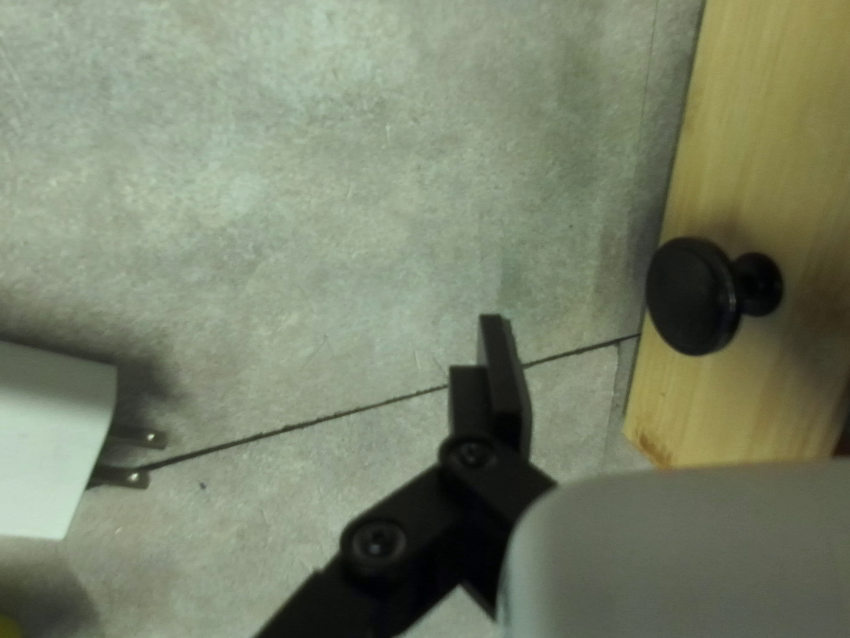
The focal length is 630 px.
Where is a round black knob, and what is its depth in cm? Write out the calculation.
Position in the image: (692, 296)
Endpoints: (646, 284), (767, 315)
Apparent span = sqrt((767 - 646)**2 + (315 - 284)**2) = 125 px
Real span ~ 3.3 cm
Distance = focal length * real span / apparent span = 630 * 3.3 / 125 = 16.6 cm
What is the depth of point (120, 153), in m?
0.138
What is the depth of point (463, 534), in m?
0.102
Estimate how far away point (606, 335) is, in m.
0.221
